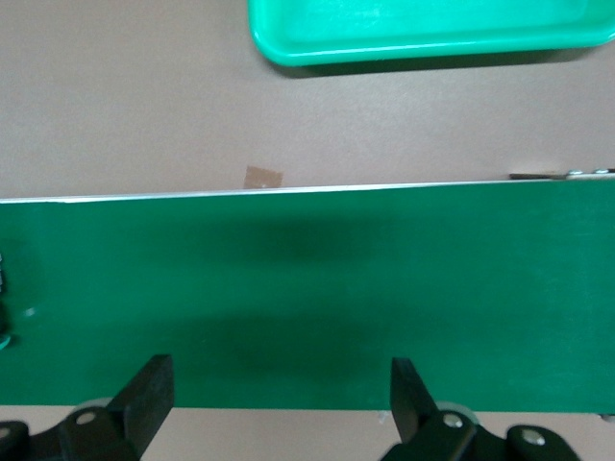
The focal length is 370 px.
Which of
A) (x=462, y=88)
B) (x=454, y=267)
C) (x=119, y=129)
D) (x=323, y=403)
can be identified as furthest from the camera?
(x=119, y=129)

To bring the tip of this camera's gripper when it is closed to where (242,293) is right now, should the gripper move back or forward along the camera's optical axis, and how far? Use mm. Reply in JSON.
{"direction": "forward", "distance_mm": 75}

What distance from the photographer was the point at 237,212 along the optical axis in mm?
229

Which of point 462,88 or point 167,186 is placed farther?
point 167,186

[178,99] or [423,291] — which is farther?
[178,99]

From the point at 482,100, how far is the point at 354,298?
0.574 feet

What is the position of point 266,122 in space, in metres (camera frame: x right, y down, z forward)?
(-0.034, -0.085, 0.288)

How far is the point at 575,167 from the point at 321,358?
233mm

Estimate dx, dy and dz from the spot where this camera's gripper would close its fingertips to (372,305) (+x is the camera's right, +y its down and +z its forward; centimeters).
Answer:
(5.0, -1.3, 7.0)

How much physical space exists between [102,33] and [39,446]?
0.967 feet

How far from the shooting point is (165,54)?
0.284 metres

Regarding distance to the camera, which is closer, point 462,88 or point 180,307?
point 180,307

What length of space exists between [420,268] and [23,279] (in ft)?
0.860

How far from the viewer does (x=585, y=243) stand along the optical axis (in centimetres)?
21.6

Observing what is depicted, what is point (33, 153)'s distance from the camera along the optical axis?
307 mm

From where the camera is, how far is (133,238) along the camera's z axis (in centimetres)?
23.8

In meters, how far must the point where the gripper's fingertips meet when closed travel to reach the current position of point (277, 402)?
0.103

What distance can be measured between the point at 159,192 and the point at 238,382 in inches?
6.44

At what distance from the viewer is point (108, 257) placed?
24.2 centimetres

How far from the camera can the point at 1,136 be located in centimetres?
30.7

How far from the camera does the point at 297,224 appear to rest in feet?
0.746

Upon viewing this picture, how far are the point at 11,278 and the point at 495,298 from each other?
1.040 ft

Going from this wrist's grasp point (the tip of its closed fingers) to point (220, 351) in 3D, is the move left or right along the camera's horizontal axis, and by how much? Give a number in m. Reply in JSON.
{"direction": "left", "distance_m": 0.049}

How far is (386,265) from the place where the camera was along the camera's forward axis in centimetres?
22.8

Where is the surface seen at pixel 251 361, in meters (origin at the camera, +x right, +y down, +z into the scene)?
(-0.039, 0.086, 0.247)

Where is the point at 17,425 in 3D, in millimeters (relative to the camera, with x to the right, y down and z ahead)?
(-83, 55, 105)

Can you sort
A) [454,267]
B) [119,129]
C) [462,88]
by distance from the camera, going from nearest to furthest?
[454,267] → [462,88] → [119,129]
